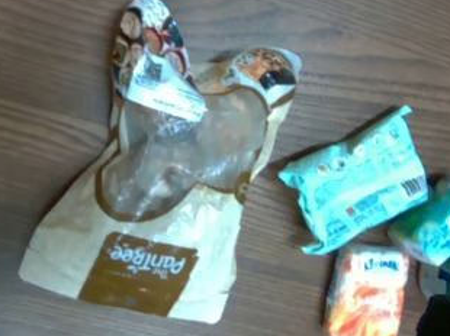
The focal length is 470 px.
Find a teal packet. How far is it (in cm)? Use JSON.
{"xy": [356, 178], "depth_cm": 35.1}
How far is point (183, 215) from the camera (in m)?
0.322
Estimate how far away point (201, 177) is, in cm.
32.5
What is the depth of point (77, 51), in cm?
33.6
